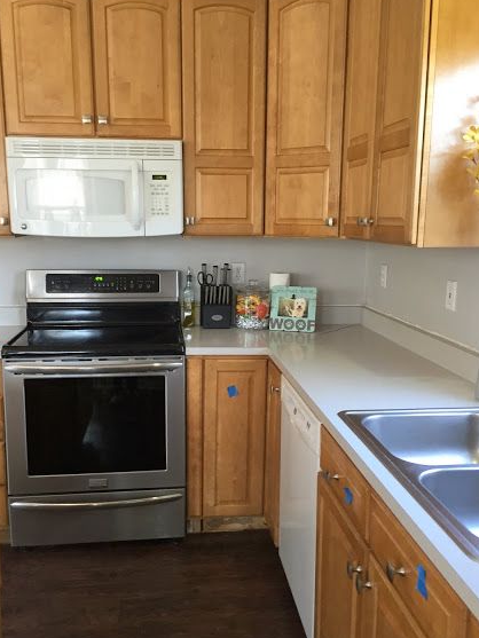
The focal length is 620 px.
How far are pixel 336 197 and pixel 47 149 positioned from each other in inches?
49.0

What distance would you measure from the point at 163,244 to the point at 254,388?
0.93 metres

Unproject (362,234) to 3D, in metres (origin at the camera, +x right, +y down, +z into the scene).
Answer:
(0.47, -0.32, 2.37)

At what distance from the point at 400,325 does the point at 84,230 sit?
1.43 m

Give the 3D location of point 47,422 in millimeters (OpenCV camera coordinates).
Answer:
(-801, 430, 2571)

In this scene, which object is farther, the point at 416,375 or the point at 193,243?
the point at 193,243

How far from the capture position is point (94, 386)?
258cm

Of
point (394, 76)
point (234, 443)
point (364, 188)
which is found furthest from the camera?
point (234, 443)

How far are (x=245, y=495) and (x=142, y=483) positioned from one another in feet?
1.53

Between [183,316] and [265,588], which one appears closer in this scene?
[265,588]

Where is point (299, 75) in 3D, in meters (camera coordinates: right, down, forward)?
(0.25, -1.03, 2.66)

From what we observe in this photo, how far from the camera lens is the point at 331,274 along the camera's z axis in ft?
10.7

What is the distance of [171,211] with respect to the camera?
2736mm

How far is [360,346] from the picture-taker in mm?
2672

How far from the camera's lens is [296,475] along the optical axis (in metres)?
2.14

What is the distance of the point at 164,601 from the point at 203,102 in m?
2.05

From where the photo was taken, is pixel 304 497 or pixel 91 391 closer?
pixel 304 497

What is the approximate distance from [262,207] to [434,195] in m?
1.18

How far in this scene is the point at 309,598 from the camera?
76.2 inches

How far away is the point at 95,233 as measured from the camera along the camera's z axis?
2697 millimetres

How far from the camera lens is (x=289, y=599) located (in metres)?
2.32

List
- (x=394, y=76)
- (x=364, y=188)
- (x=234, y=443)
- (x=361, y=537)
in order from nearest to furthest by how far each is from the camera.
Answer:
(x=361, y=537) < (x=394, y=76) < (x=364, y=188) < (x=234, y=443)

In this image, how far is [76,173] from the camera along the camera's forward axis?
8.70ft
